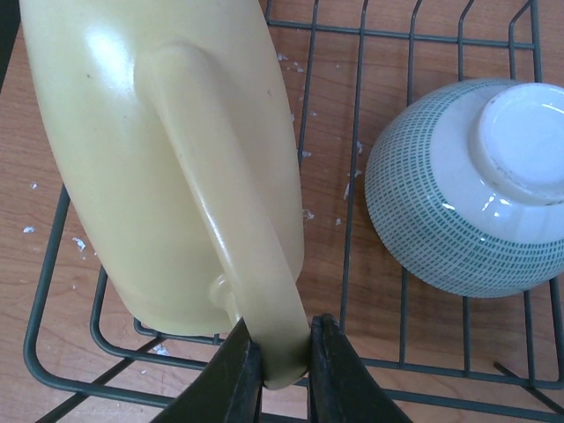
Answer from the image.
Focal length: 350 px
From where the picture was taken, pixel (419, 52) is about 0.22 meters away.
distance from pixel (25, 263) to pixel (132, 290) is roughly 0.14 meters
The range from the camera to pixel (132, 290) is 0.11 meters.
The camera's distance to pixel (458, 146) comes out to 0.14 meters.
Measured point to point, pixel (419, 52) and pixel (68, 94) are 0.21 meters apart.
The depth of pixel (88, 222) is 0.10 meters.
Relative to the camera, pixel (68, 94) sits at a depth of 0.09 meters.
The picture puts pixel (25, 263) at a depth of 0.20 meters.
